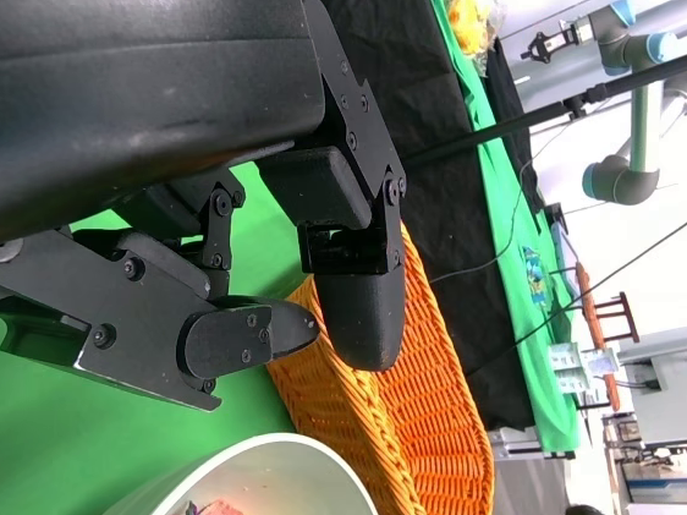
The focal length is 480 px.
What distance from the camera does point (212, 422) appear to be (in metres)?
0.303

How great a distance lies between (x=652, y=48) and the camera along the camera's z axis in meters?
1.211

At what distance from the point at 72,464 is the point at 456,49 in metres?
0.889

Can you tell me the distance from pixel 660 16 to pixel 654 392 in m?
1.088

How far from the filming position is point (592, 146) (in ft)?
5.992

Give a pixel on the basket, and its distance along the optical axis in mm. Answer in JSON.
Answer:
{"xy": [423, 431], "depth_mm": 493}

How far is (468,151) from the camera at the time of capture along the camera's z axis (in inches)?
35.16

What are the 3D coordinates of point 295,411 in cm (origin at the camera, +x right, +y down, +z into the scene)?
(-3.7, 11.6, 36.1)

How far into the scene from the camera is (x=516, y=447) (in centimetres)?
106.1

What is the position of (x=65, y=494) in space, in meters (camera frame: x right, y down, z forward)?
(-0.130, 0.111, 0.218)

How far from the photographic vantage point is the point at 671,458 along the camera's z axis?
4665mm

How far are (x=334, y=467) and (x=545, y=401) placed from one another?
2.948 ft

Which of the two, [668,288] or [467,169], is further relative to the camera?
[668,288]

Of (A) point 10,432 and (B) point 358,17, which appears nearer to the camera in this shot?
(A) point 10,432

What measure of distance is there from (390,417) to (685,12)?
1.544 metres

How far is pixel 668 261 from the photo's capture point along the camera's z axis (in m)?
1.908

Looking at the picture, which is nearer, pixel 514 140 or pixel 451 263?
pixel 451 263

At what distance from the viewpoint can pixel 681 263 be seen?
6.218 feet
